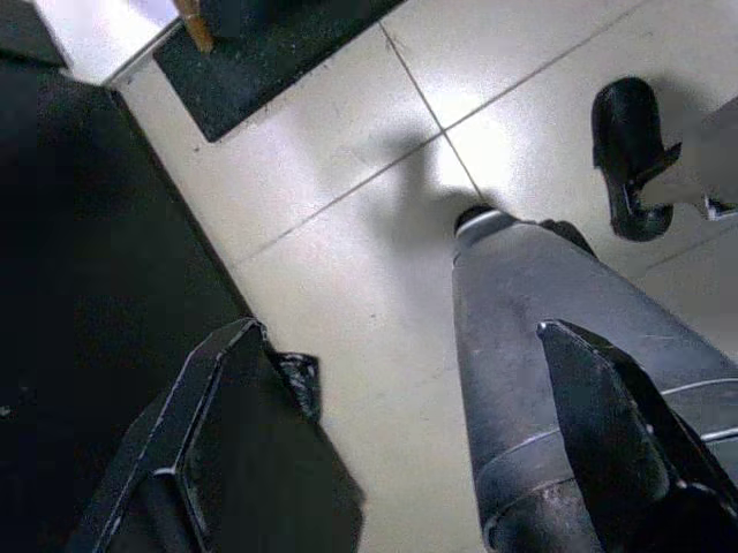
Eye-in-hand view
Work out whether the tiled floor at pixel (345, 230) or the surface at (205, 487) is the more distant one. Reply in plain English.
Of the tiled floor at pixel (345, 230) and the surface at (205, 487), the more remote from the camera is the tiled floor at pixel (345, 230).
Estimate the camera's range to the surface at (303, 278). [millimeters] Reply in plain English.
From where the picture was taken, the surface at (303, 278) is about 652 mm away.
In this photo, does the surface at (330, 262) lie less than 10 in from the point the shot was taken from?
no
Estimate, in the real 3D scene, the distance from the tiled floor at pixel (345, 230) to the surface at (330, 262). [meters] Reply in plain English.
Taking depth into account, the tiled floor at pixel (345, 230) and the surface at (330, 262) are 0.05 m apart.
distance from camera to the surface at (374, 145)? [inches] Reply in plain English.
The estimated depth of the surface at (374, 145) from the camera is 24 in.
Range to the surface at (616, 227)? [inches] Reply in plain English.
The estimated depth of the surface at (616, 227) from the camera is 23 in.
